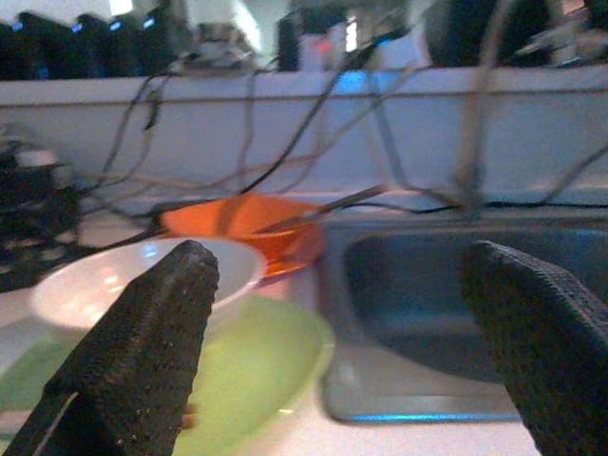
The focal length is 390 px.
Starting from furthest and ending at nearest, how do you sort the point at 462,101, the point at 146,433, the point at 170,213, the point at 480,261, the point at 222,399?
1. the point at 462,101
2. the point at 170,213
3. the point at 222,399
4. the point at 480,261
5. the point at 146,433

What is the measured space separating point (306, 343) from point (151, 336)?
24.3cm

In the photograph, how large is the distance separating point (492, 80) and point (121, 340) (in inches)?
25.61

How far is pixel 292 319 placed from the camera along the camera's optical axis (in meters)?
0.33

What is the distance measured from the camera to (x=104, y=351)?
61 millimetres

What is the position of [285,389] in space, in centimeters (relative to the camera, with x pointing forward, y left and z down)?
(25.4, 1.2, 10.6)

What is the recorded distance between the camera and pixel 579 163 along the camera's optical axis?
640mm

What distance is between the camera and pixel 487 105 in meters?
0.61

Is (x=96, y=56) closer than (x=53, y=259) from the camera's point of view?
No

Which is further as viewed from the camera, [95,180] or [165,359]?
[95,180]

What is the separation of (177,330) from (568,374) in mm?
70

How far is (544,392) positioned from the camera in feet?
0.23

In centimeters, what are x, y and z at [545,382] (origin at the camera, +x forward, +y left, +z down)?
(6.9, -4.4, 2.8)

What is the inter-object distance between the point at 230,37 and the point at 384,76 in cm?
23.3

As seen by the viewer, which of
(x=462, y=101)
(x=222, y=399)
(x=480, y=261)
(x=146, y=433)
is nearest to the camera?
(x=146, y=433)

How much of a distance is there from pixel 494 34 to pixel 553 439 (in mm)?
567

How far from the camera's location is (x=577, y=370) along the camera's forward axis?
0.06 meters

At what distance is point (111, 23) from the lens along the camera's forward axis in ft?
2.06

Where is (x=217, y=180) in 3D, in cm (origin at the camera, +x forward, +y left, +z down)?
(64.0, 14.3, -7.9)

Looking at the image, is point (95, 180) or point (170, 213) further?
point (95, 180)

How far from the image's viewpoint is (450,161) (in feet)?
2.04

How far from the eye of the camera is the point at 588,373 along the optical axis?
60 millimetres

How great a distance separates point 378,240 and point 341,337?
0.27 m
